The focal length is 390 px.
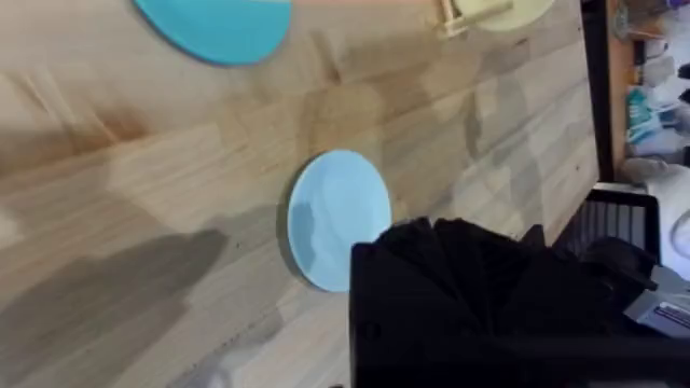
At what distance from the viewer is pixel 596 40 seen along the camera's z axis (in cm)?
167.0

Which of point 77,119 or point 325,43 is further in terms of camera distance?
point 325,43

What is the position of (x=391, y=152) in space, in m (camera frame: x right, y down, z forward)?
(0.048, -0.044, 0.375)

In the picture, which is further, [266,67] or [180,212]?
[266,67]

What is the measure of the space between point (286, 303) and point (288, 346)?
0.103ft

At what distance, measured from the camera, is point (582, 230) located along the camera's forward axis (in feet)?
4.502

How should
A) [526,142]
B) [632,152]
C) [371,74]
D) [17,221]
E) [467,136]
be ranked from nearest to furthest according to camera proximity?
[17,221] < [371,74] < [467,136] < [526,142] < [632,152]

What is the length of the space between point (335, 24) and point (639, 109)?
2.062 metres

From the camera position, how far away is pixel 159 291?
8.80 inches

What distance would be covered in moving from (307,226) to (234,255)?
61mm

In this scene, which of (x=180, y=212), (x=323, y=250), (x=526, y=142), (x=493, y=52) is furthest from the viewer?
(x=526, y=142)

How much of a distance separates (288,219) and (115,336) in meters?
0.124

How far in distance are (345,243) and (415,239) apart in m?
0.158

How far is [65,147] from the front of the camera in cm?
19.5

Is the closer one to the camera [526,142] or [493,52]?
[493,52]

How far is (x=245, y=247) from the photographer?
26.3 centimetres

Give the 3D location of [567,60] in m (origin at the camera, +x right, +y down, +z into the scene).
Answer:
(0.429, -0.261, 0.747)

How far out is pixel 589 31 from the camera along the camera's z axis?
1.672m

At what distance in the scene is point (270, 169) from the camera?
279 mm

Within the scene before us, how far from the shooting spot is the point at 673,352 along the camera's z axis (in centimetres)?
10.2

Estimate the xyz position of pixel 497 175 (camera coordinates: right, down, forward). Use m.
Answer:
(0.212, -0.031, 0.534)

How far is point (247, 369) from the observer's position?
26.2 centimetres

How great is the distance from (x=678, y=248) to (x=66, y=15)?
6.053 feet
